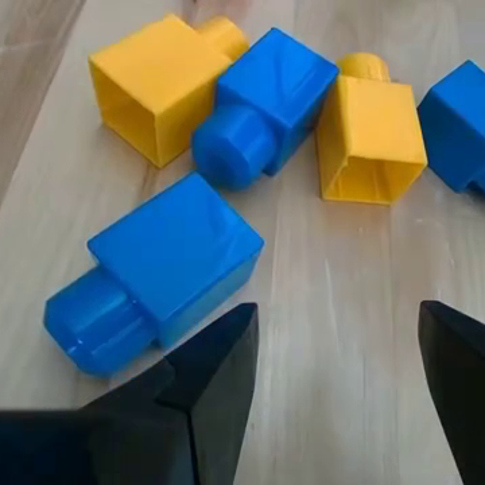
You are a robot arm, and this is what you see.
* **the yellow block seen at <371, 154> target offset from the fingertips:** Right by 1.5 centimeters, up by 3.2 centimeters and forward by 5.6 centimeters.
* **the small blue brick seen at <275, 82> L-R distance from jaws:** Left by 1.8 centimeters.
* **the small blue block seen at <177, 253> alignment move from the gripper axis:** Left by 4.3 centimeters and up by 1.1 centimeters.
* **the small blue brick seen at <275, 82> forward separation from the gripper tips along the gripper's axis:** 6.8 centimeters.
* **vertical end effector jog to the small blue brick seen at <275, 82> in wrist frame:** Up by 5.5 centimeters.
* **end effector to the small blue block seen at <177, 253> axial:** 1.5 centimeters.
